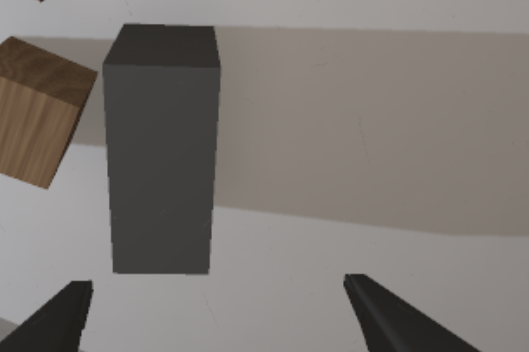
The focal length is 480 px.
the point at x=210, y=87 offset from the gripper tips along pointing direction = 62 mm
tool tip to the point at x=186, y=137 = 66 mm
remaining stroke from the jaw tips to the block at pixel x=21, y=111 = 82 mm
